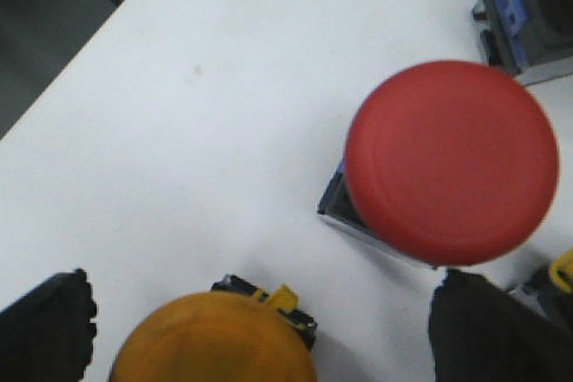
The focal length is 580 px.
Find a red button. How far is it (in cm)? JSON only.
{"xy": [453, 153], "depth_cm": 10.4}
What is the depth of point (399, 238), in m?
0.10
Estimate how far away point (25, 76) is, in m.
0.98
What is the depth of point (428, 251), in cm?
10.3
